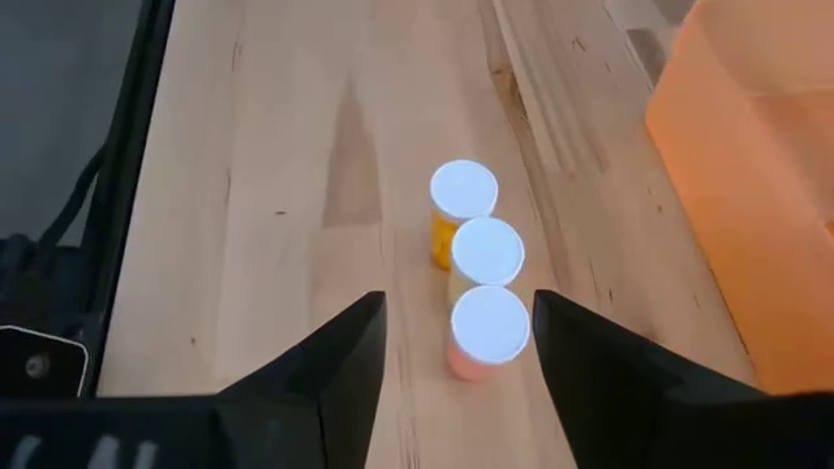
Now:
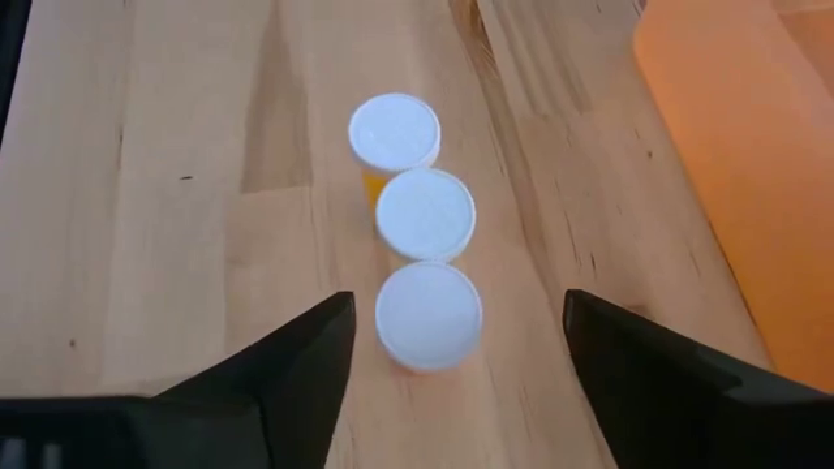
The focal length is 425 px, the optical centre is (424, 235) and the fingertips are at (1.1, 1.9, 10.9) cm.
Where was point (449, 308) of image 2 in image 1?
[506, 321]
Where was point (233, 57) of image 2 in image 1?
[317, 118]
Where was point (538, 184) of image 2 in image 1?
[566, 229]
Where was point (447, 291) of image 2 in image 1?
[504, 309]
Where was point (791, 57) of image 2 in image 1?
[762, 140]
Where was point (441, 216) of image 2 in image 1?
[498, 253]
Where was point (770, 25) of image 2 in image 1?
[742, 107]
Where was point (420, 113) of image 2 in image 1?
[484, 176]
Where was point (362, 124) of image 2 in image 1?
[442, 183]
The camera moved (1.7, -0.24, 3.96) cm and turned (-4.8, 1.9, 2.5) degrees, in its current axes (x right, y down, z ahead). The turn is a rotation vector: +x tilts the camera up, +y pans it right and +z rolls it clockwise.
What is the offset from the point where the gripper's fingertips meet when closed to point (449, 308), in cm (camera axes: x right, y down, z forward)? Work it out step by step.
In image 1: (506, 321)
Lens distortion: small
Corrected for the turn = (506, 321) rotated by (4.8, -1.9, -2.5) degrees = (493, 281)
Parallax in x = 493 - 449 = 44 px
Pixels from centre = 493 - 424 = 69 px
Depth = (focal length * move right - pixels from centre * move ahead) / parallax = (425 * 1.7 - 69 * 3.96) / 44 = (722.5 - 273.24) / 44 = 449.26 / 44 = 10.2 cm
Right of the camera = (x - centre x) * depth / focal length = (449 - 424) * 10.2 / 425 = 0.6 cm
Down from the camera = (y - centre y) * depth / focal length = (308 - 235) * 10.2 / 425 = 1.8 cm
Offset = (right, down, depth) - fingertips = (0.6, 1.8, 10.2) - (1.1, 1.9, 10.9) = (-0.5, -0.1, -0.7) cm
Between the fingers? yes
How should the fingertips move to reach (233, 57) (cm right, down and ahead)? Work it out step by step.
In image 1: (317, 118)
Lens distortion: small
Corrected for the turn = (317, 118) rotated by (4.8, -1.9, -2.5) degrees = (293, 83)
Parallax in x = 293 - 233 = 60 px
Pixels from centre = 293 - 424 = -131 px
Depth = (focal length * move right - pixels from centre * move ahead) / parallax = (425 * 1.7 - (-131) * 3.96) / 60 = (722.5 - (-518.76)) / 60 = 1241.26 / 60 = 20.7 cm
Right of the camera ~ -9.4 cm
Down from the camera ~ -8.8 cm
Offset = (right, down, depth) - fingertips = (-9.4, -8.8, 20.7) - (1.1, 1.9, 10.9) = (-10.5, -10.7, 9.8) cm
Between the fingers? no
